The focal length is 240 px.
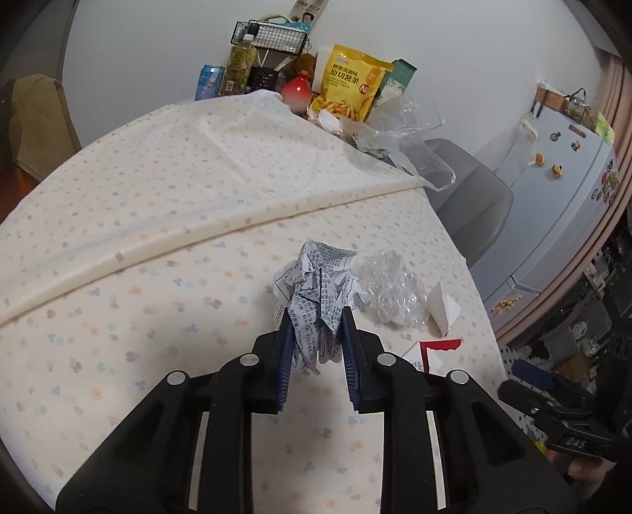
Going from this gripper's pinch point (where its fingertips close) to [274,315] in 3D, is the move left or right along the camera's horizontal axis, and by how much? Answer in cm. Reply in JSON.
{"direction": "left", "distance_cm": 2.9}

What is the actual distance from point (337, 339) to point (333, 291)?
2.5cm

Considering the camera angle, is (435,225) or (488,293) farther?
(488,293)

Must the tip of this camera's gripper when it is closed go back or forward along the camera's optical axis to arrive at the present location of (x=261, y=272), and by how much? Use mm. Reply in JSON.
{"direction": "forward", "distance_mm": 78}

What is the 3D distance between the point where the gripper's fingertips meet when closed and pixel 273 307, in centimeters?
6.8

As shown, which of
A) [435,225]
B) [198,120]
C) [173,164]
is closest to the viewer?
[173,164]

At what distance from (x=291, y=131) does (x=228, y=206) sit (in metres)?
0.297

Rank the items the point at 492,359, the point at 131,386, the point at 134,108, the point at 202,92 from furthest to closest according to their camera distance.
the point at 134,108
the point at 202,92
the point at 492,359
the point at 131,386

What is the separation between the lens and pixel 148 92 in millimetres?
734

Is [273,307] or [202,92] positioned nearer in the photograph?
[273,307]

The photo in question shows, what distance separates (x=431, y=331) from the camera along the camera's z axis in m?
0.231

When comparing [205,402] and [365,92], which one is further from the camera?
[365,92]

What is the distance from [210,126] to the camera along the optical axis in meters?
0.376

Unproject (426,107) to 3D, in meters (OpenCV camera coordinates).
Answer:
(0.487, -0.642, 0.848)

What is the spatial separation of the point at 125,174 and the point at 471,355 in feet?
1.562

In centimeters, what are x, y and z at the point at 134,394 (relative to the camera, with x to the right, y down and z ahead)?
(-11.2, 8.7, 10.0)

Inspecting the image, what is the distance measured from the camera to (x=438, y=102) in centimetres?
82.3

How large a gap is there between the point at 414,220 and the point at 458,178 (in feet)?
1.656

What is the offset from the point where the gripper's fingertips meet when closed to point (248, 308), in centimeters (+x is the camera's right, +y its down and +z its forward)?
(-5.2, 0.8, 4.9)

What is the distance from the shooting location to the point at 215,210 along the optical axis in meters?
0.214

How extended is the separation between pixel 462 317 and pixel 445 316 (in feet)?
0.291

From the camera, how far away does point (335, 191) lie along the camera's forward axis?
32.5 cm

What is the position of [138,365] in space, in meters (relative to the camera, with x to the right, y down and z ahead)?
(-0.115, 0.072, 0.114)

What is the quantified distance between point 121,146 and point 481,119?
1.344 m

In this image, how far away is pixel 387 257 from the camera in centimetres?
21.7

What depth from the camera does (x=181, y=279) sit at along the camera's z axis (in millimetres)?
172

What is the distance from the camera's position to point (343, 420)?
140 millimetres
